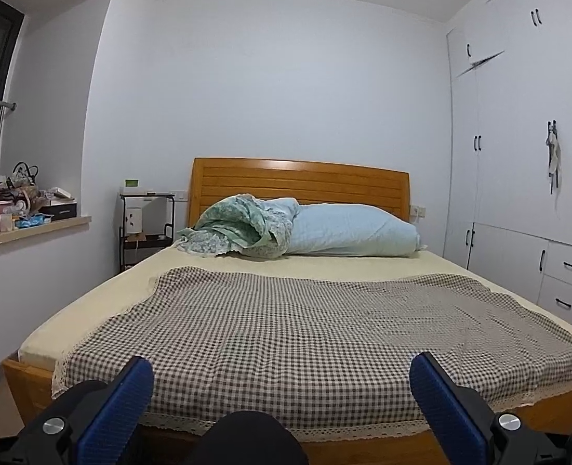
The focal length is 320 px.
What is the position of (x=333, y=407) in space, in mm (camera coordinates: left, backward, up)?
(-87, -505, -308)

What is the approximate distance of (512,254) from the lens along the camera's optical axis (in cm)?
169.8

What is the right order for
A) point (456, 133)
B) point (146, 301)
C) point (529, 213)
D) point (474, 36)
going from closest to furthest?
point (146, 301), point (529, 213), point (474, 36), point (456, 133)

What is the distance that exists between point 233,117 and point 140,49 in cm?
108.1

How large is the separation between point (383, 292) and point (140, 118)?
2318 millimetres

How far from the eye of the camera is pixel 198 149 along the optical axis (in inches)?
96.27

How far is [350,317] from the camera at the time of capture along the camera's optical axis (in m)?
0.903

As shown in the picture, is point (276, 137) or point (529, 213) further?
point (276, 137)

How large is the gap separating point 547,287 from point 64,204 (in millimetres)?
2831

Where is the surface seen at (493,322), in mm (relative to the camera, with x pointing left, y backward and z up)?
(-682, -855, -275)

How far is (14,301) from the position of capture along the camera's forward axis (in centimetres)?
107.6

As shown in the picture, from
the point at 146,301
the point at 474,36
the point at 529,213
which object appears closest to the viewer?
the point at 146,301

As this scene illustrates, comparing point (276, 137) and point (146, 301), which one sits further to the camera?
point (276, 137)

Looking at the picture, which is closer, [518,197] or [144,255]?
[518,197]

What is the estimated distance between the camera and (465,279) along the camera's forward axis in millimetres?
1241

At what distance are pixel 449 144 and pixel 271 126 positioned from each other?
1584mm

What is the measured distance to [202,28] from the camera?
2.336 metres

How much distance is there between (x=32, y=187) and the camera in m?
1.469

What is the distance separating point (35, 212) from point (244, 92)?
70.54 inches

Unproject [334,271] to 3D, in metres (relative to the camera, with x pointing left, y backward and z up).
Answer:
(-0.224, -1.449, -0.178)

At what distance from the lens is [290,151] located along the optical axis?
2.498 m

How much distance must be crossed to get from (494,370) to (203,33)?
296.3 centimetres

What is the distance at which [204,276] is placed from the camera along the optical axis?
1.101 meters
